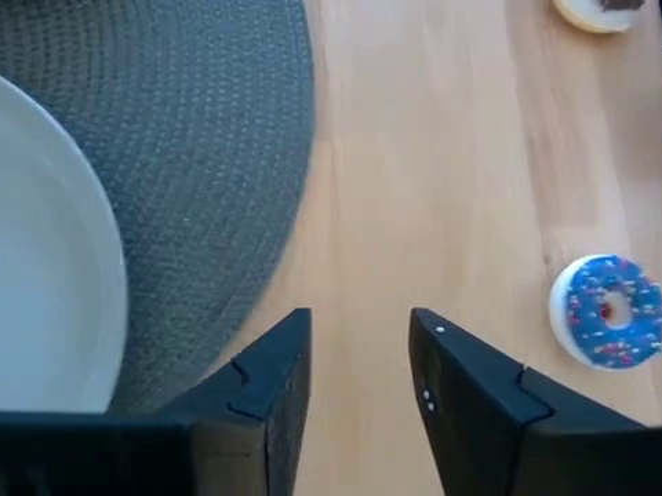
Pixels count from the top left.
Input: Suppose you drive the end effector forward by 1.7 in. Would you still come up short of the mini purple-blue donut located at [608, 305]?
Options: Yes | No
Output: Yes
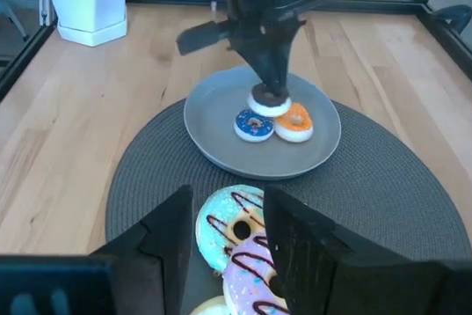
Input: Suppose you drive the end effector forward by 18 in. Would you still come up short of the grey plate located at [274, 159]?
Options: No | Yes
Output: No
